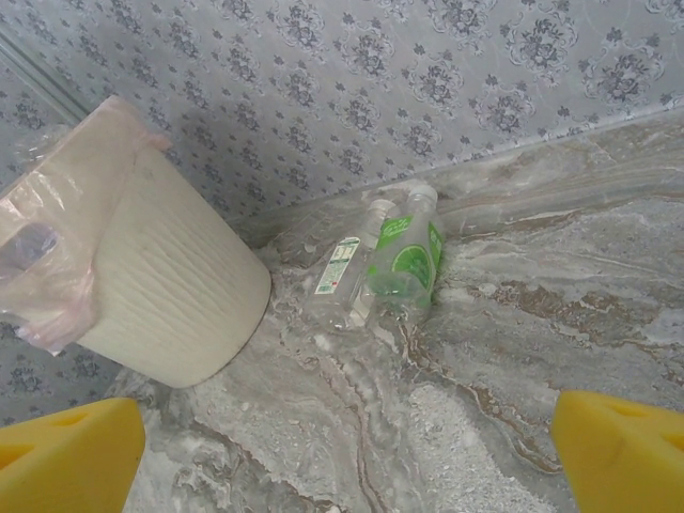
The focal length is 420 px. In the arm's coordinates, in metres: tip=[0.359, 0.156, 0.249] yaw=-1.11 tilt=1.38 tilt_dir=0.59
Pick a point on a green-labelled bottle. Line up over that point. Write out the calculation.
Green-labelled bottle: pixel (406, 262)
Where the gripper would land: below the image
Gap right in the image ≈ -0.038 m
Gap up in the image ≈ 0.245 m
Image right, in the arm's axes = (cos(yaw), sin(yaw)) = (cos(-1.11), sin(-1.11)) = (0.445, -0.896)
Image up, in the arm's axes = (-sin(yaw), cos(yaw)) = (0.896, 0.445)
Move = gap right · image right + gap up · image up = -0.038 · (0.445, -0.896) + 0.245 · (0.896, 0.445) = (0.203, 0.143) m
New position = tip + move = (0.359, 0.156) + (0.203, 0.143) = (0.562, 0.299) m
Distance to move = √(0.203² + 0.143²) = 0.248 m
Lined up before the move (within 0.02 m)? 0.248 ≥ 0.02, so no
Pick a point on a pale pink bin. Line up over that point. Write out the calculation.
Pale pink bin: pixel (172, 290)
Where the gripper would land: below the image
Gap right in the image ≈ -0.287 m
Gap up in the image ≈ 0.291 m
Image right, in the arm's axes = (cos(yaw), sin(yaw)) = (cos(-1.11), sin(-1.11)) = (0.445, -0.896)
Image up, in the arm's axes = (-sin(yaw), cos(yaw)) = (0.896, 0.445)
Move = gap right · image right + gap up · image up = -0.287 · (0.445, -0.896) + 0.291 · (0.896, 0.445) = (0.133, 0.387) m
New position = tip + move = (0.359, 0.156) + (0.133, 0.387) = (0.492, 0.543) m
Distance to move = √(0.133² + 0.387²) = 0.409 m
Lined up before the move (within 0.02 m)? 0.409 ≥ 0.02, so no
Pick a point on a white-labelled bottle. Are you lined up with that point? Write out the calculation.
White-labelled bottle: pixel (340, 268)
Where the gripper would land: below the image
Gap right in the image ≈ -0.107 m
Gap up in the image ≈ 0.275 m
Image right, in the arm's axes = (cos(yaw), sin(yaw)) = (cos(-1.11), sin(-1.11)) = (0.445, -0.896)
Image up, in the arm's axes = (-sin(yaw), cos(yaw)) = (0.896, 0.445)
Move = gap right · image right + gap up · image up = -0.107 · (0.445, -0.896) + 0.275 · (0.896, 0.445) = (0.199, 0.218) m
New position = tip + move = (0.359, 0.156) + (0.199, 0.218) = (0.558, 0.374) m
Distance to move = √(0.199² + 0.218²) = 0.295 m
Lined up (within 0.02 m)? 0.295 ≥ 0.02, so no
